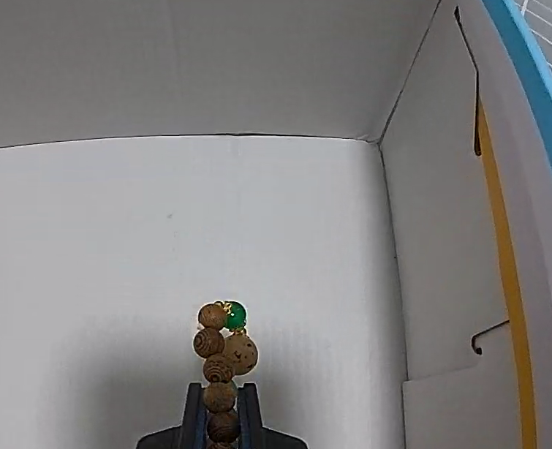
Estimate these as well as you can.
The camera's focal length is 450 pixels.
Input: What's the distance from my viewpoint to the box at (98, 54)?
1. 0.047 m 2. 0.086 m 3. 0.156 m
Output: 3.
Input: The spot at pixel (430, 84) is how far from the box at (98, 54)?
1. 0.123 m 2. 0.074 m
Output: 1.
Input: Let me know the depth of the spot at pixel (218, 57).
1. 0.336 m 2. 0.165 m
Output: 2.
Input: Checking: how far is the spot at pixel (44, 376) from my camera right now?
1. 0.156 m 2. 0.094 m 3. 0.259 m 4. 0.056 m
Output: 1.
Input: Tell me how far it is between the spot at pixel (139, 420) and the spot at pixel (201, 220).
1. 0.086 m 2. 0.051 m 3. 0.147 m
Output: 1.
Input: Work out how far the spot at pixel (456, 253) is from the camera's viewpoint.
1. 0.063 m 2. 0.030 m 3. 0.134 m
Output: 3.
Input: So how far away from us is the spot at pixel (448, 447) in this picture?
1. 0.088 m 2. 0.124 m
Output: 2.
